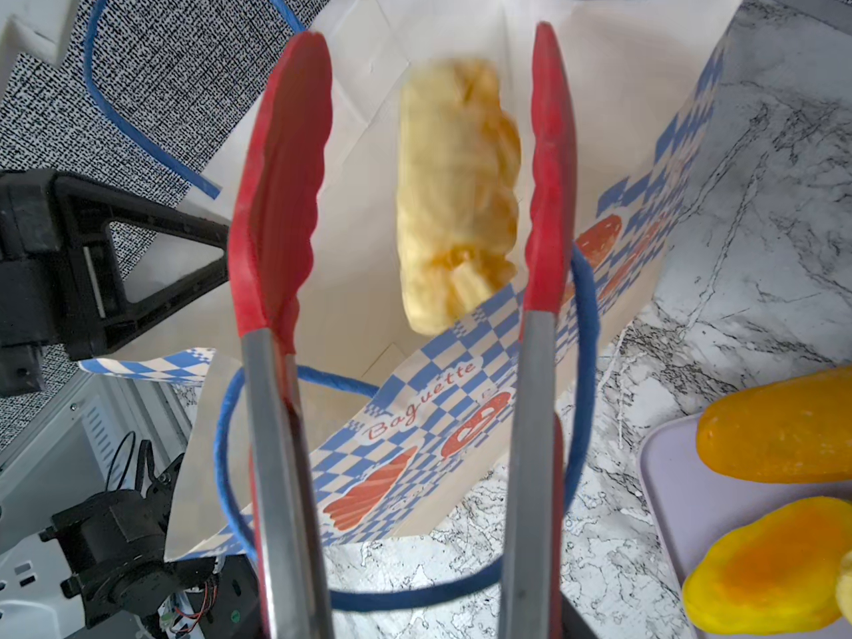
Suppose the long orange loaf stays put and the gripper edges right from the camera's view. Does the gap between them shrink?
Yes.

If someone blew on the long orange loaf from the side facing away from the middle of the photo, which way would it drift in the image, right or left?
Left.

